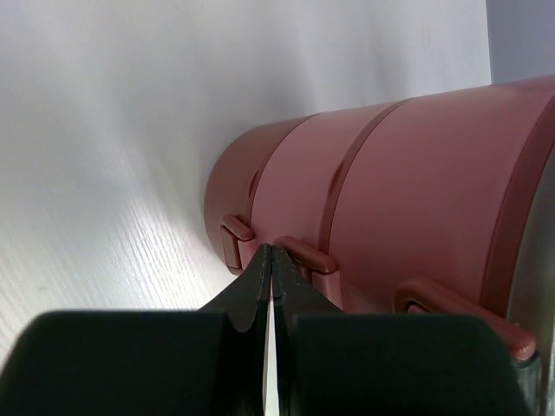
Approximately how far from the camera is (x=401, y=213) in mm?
119

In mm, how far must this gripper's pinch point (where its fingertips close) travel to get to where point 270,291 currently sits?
48

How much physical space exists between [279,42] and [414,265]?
0.825ft

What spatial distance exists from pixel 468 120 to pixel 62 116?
231 millimetres

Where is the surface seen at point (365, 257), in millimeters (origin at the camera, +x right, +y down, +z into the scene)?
(32, 17, 125)

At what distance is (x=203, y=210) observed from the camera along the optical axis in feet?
0.91

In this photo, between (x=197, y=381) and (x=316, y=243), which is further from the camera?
(x=316, y=243)

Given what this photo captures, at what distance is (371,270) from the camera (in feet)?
0.40

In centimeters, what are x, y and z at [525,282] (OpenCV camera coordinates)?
(6.7, 1.9, 9.1)

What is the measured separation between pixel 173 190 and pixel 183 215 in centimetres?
2.2

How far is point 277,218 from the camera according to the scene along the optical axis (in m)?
0.17

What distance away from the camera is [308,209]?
15.4cm

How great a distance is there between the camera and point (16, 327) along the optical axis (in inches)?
8.60

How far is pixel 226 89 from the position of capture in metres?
0.28

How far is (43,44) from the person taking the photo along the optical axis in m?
0.21

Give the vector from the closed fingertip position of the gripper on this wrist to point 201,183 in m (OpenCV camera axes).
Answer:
(-0.061, -0.042, 0.125)

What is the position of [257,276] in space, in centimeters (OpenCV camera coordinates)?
(-0.7, 2.0, 10.4)

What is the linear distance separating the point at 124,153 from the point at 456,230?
0.716 feet

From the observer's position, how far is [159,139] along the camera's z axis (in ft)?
0.82

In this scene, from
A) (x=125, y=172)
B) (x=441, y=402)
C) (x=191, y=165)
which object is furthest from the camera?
(x=191, y=165)

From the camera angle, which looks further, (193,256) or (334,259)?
(193,256)

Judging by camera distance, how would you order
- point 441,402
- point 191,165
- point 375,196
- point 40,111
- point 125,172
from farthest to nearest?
point 191,165 > point 125,172 > point 40,111 > point 375,196 > point 441,402

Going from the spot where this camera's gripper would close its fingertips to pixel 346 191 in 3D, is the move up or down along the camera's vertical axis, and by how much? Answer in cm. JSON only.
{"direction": "up", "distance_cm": 2.8}

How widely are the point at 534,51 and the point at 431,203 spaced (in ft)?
1.88

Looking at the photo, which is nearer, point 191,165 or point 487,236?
point 487,236

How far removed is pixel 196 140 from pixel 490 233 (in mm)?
220

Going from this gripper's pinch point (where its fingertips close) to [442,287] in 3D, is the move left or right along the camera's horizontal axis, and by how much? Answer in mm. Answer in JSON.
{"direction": "right", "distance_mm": 51}
